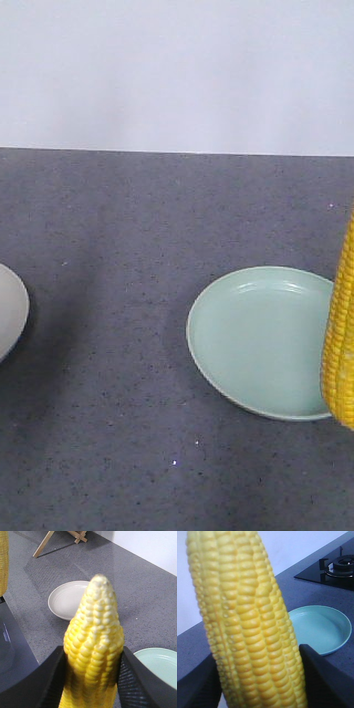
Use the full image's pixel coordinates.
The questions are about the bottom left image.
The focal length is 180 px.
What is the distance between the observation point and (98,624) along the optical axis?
3.74 inches

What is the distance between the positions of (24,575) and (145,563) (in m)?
0.518

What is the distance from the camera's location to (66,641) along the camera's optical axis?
10.9 centimetres

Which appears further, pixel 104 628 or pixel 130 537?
pixel 130 537

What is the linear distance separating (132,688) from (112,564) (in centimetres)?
76.7

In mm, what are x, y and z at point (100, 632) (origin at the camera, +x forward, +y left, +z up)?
(96, -6, -7)

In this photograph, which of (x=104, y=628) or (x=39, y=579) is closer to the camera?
(x=104, y=628)

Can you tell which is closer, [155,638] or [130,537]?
[155,638]

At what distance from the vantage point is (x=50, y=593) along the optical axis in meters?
0.679

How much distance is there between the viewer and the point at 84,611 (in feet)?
0.315

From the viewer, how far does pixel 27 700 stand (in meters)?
0.063

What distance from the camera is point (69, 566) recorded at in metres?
0.805

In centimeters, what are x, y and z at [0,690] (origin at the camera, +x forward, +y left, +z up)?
(47.1, 22.0, -17.9)

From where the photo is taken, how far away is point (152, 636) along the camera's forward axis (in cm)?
51.5

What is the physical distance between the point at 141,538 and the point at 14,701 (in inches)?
33.28

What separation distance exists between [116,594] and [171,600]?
0.606 feet

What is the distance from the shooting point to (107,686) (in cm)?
11.3
